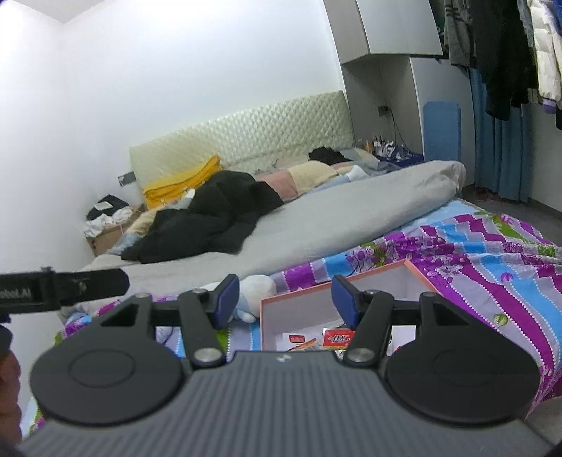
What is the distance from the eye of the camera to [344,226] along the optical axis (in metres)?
0.840

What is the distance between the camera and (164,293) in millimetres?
725

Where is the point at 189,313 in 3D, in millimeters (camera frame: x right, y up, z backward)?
(-31, -31, -76)

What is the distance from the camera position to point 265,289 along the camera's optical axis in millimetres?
608

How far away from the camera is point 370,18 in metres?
1.344

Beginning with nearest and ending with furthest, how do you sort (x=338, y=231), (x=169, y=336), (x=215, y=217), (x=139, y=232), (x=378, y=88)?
(x=169, y=336) < (x=338, y=231) < (x=215, y=217) < (x=139, y=232) < (x=378, y=88)

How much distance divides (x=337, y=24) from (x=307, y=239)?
182.1 cm

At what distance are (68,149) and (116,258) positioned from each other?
137.0 cm

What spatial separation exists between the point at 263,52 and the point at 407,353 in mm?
2247

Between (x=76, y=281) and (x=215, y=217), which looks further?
(x=215, y=217)

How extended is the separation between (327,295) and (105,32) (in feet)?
8.702

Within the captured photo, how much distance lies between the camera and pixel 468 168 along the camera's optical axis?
1978 millimetres

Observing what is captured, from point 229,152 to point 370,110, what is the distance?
1.257 metres

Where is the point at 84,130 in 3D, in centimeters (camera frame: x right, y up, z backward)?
(-177.7, 76.7, -170.1)

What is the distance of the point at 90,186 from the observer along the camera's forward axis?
1.795 meters

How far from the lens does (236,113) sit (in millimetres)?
1883

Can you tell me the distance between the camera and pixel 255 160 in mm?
1995

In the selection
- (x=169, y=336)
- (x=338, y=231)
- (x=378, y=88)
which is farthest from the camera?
(x=378, y=88)

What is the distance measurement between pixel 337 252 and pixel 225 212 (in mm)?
493

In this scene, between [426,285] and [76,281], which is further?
[426,285]

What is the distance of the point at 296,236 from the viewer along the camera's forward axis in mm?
870

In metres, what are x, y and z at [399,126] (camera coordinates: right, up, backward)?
(0.986, 0.786, -1.995)
